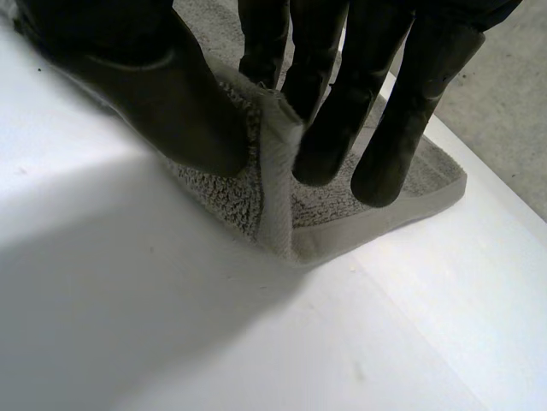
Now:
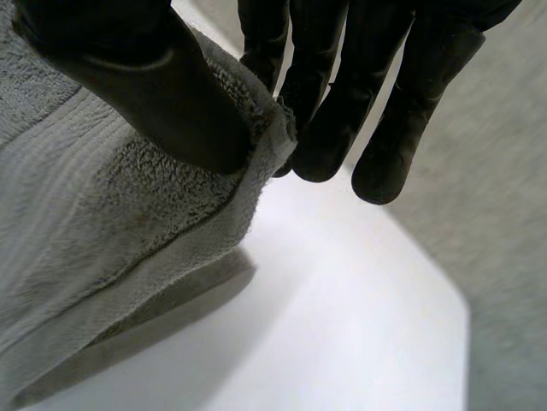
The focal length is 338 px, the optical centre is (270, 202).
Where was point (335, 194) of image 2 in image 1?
[470, 172]
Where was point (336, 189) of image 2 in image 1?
[468, 167]
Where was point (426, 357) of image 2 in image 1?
out of view
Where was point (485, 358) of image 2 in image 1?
out of view
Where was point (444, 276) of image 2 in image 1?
out of view
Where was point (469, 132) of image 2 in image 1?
out of view
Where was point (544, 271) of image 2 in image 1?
out of view
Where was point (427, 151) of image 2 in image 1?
out of view
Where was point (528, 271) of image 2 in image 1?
out of view
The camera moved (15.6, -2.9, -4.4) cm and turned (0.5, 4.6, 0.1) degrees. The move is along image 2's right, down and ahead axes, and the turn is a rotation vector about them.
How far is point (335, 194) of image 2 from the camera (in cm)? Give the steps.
Same point in image 1: (470, 172)
Lens distortion: small
Without the rotation = (470, 172) rotated by (-0.5, -4.6, -0.1) degrees = (435, 176)
Parallax in x = 435 - 335 = 100 px
Pixels from centre = 435 - 270 = 165 px
Depth = (focal length * move right - pixels from centre * move ahead) / parallax = (338 * 15.6 - 165 * (-4.4)) / 100 = (5272.8 - (-726)) / 100 = 5998.8 / 100 = 60.0 cm
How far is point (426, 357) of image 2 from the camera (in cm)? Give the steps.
Same point in image 1: out of view, so can't triangulate
Depth by eye: about 45.0 cm
